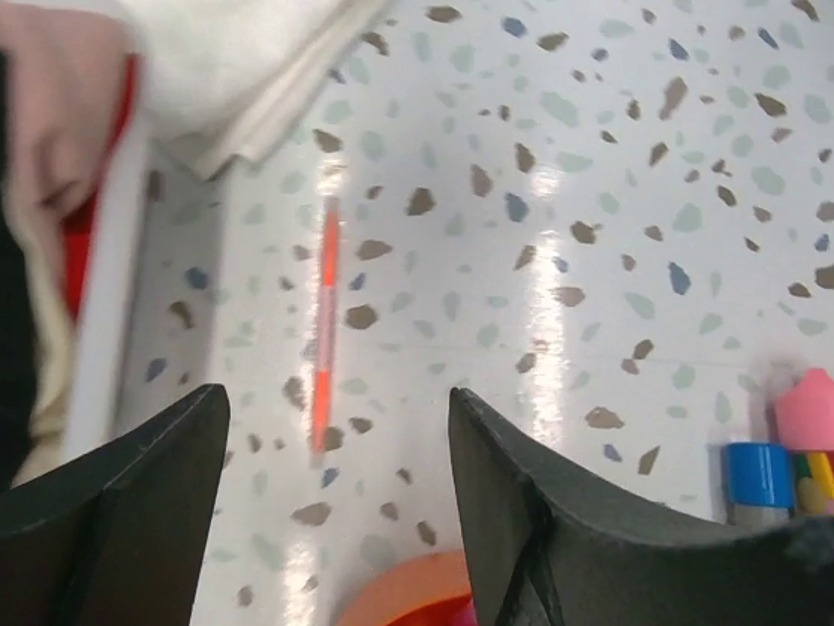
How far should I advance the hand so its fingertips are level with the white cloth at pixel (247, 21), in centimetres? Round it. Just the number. 27
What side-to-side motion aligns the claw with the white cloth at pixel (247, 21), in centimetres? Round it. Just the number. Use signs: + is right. -6
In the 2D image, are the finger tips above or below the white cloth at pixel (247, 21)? below
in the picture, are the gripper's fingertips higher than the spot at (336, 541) yes
